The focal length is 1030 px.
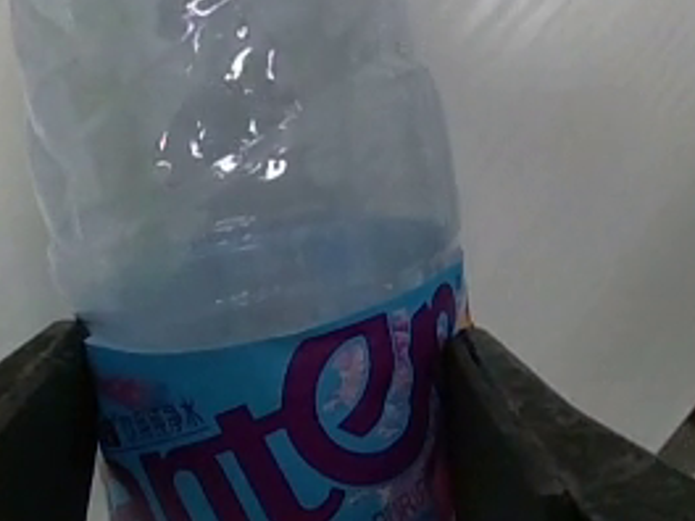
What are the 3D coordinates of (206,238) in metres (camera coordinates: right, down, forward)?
(-0.018, -0.003, 0.128)

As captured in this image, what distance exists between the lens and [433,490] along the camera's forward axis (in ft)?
0.464

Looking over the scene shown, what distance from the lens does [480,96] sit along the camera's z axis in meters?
0.195

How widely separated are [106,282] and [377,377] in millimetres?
37

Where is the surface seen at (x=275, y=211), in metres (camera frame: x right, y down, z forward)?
(-0.009, -0.006, 0.129)

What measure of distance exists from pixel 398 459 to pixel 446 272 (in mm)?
26

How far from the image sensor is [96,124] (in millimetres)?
129

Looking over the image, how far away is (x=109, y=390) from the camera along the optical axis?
0.137 metres

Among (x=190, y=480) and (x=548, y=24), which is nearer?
(x=190, y=480)

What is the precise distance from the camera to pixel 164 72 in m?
0.127

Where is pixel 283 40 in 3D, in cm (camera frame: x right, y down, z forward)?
(-0.8, -2.8, 12.9)

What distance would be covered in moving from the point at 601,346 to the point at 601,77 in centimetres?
5.4

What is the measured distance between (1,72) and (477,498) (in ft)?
0.358

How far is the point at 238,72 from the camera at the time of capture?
0.419 feet

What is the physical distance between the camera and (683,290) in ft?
0.702

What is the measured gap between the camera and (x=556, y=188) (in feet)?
0.665

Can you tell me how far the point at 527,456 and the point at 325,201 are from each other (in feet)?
0.156

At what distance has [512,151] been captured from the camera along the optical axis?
19.9 centimetres

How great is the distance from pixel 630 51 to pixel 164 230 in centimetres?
11.2

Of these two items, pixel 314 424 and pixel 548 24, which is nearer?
pixel 314 424
